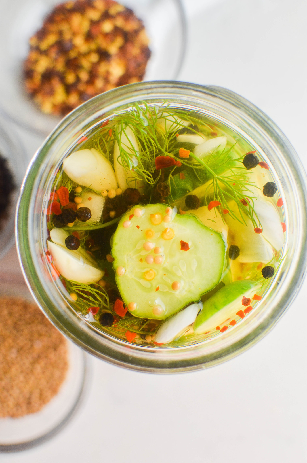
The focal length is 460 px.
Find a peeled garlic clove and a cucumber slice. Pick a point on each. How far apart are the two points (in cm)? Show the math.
Peeled garlic clove: at (73, 265), depth: about 14.5 cm
Cucumber slice: at (174, 260), depth: about 14.6 cm
Difference in the image plane: about 3.2 cm
Depth difference = 14.6 - 14.5 = 0.1 cm
Distance = sqrt(difference in the image plane^2 + depth difference^2) = sqrt(3.2^2 + 0.1^2) = 3.2 cm
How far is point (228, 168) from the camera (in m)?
0.15
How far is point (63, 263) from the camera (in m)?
0.15
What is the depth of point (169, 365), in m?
0.15
